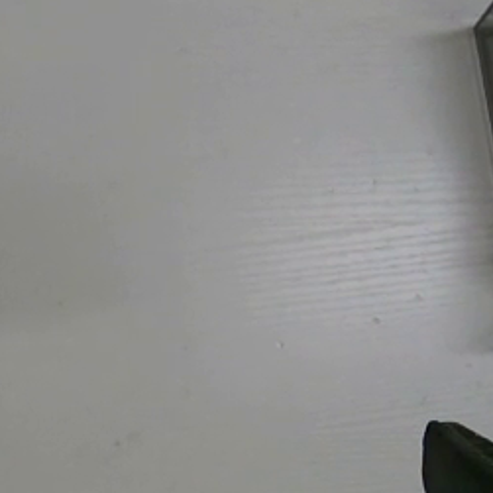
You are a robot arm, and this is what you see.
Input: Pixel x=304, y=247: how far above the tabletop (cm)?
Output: 0.0
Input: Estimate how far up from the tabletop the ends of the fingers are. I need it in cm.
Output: 21.6
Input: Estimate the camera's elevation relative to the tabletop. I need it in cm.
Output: 36.6
